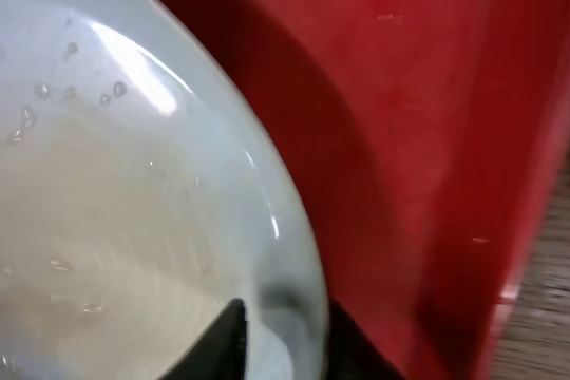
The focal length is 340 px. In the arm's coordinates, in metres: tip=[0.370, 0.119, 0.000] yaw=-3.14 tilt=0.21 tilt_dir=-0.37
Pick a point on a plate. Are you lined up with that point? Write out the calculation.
Plate: pixel (129, 221)
Going straight down, the gripper lands at: (283, 314)
Gap right in the picture ~ -0.045 m
Gap up in the picture ~ 0.023 m
Picture right, in the arm's axes = (cos(yaw), sin(yaw)) = (cos(-3.14), sin(-3.14)) = (-1.000, -0.002)
Picture up, in the arm's axes = (-sin(yaw), cos(yaw)) = (0.002, -1.000)
Move = gap right * picture right + gap up * picture up = -0.045 * (-1.000, -0.002) + 0.023 * (0.002, -1.000) = (0.045, -0.023) m
New position = tip + move = (0.370, 0.119) + (0.045, -0.023) = (0.415, 0.096) m
Length of the move = sqrt(0.045**2 + (-0.023)**2) = 0.051 m
Lined up (within 0.02 m)? 0.051 >= 0.02, so no
